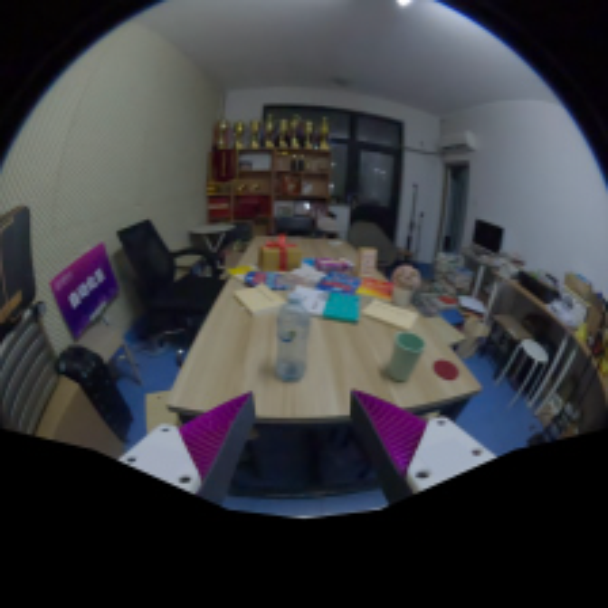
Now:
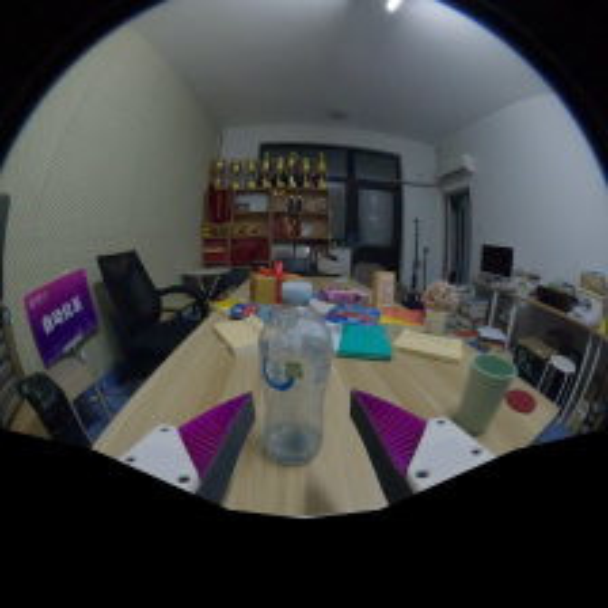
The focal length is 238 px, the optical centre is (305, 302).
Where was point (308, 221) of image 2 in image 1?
[309, 180]
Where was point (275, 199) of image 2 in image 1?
[278, 158]
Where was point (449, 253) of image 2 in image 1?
[445, 219]
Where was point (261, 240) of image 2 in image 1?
[264, 197]
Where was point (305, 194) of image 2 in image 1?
[307, 154]
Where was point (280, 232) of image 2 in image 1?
[282, 189]
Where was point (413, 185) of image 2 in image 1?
[415, 152]
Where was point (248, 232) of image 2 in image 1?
[251, 189]
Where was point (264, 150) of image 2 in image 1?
[267, 112]
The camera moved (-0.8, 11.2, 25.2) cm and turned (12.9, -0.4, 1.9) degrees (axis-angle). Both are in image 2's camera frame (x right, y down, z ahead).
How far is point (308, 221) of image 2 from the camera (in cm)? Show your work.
Same point in image 1: (309, 180)
Lens distortion: too large to triangulate
Depth ≈ 341.9 cm
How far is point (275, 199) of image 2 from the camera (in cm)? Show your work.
Same point in image 1: (278, 158)
Lens distortion: too large to triangulate
Depth ≈ 329.3 cm
